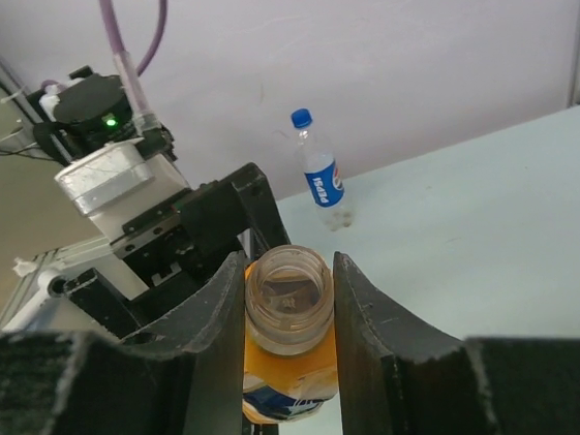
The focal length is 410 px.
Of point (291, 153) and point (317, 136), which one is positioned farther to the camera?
point (291, 153)

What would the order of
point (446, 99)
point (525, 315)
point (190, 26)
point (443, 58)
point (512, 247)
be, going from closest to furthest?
1. point (525, 315)
2. point (512, 247)
3. point (190, 26)
4. point (443, 58)
5. point (446, 99)

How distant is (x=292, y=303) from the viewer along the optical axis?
14.5cm

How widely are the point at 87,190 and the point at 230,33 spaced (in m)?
0.59

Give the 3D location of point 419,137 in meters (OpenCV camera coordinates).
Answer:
(0.283, -0.174, 0.877)

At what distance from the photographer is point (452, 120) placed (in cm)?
85.8

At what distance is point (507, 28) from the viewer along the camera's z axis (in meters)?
0.74

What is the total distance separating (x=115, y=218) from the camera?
24.8cm

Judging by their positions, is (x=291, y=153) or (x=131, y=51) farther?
(x=291, y=153)

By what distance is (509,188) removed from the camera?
2.270ft

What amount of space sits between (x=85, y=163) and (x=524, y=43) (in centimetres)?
84.3

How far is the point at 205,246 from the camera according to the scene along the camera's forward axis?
0.29m

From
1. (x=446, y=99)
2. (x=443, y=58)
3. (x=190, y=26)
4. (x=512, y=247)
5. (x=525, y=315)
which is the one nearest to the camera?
(x=525, y=315)

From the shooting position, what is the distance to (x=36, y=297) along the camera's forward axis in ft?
2.72

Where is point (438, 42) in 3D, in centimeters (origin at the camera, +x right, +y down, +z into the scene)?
(28.1, -32.9, 75.1)

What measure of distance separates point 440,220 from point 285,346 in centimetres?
60.3

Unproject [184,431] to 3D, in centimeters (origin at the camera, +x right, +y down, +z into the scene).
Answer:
(-1.7, 3.5, 6.6)

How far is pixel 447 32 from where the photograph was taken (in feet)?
2.42

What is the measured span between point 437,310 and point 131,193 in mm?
471

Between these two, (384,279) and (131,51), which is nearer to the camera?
(384,279)

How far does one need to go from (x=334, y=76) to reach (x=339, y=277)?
713mm

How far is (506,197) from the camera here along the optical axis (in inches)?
26.72

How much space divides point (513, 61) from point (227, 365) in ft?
2.94
